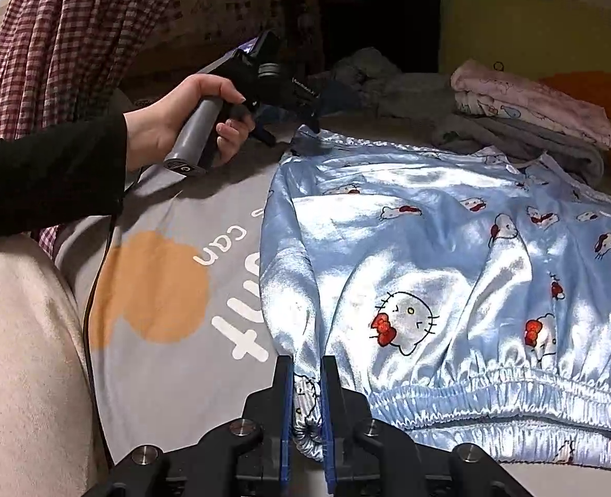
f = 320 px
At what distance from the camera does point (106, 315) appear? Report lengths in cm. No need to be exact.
14 cm, roughly.
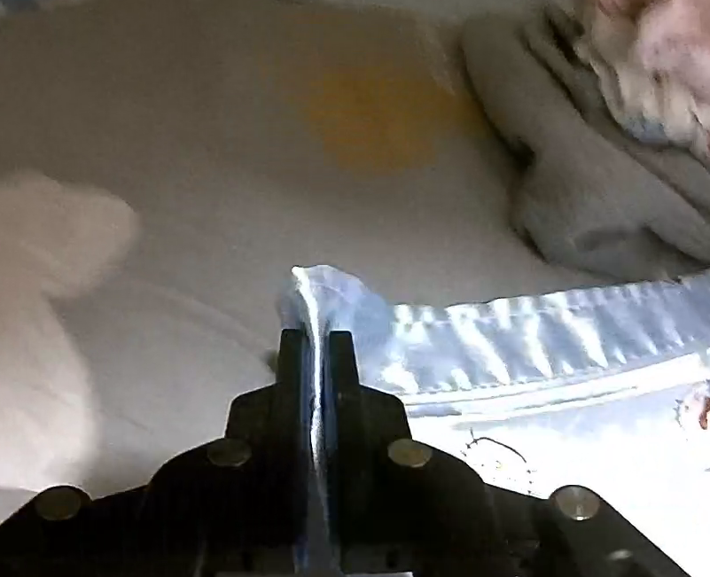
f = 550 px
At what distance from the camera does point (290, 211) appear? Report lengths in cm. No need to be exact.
23 cm, roughly.
